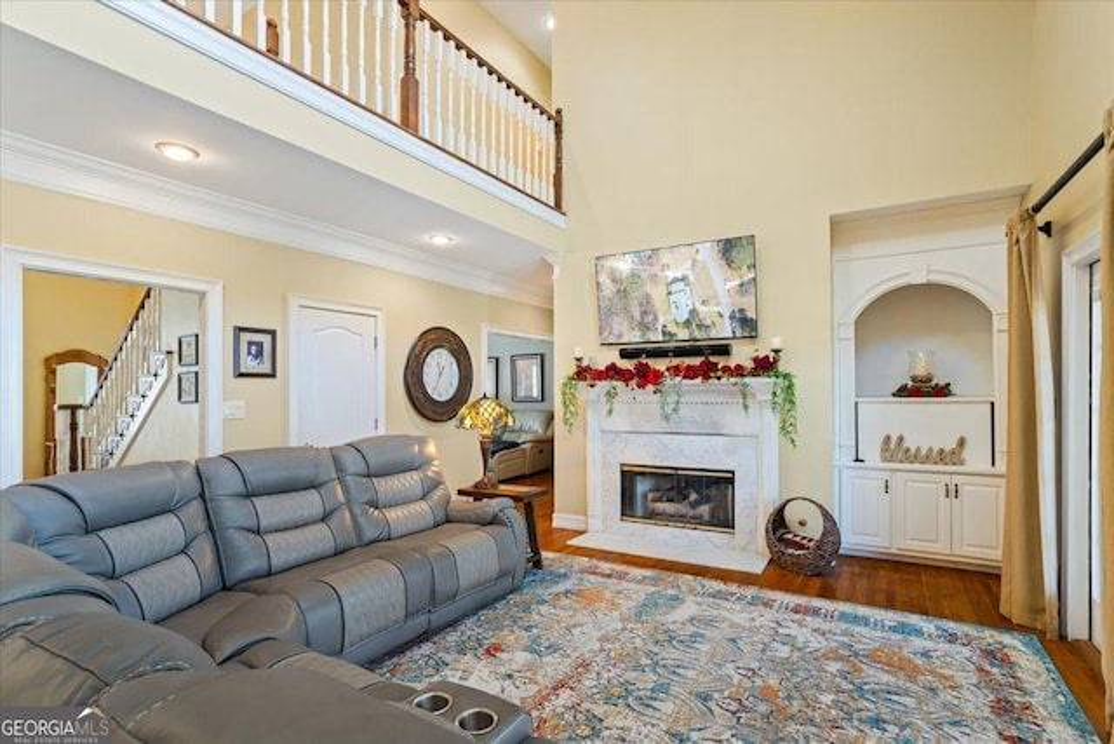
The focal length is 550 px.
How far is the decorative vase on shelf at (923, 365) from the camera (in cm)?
448.4
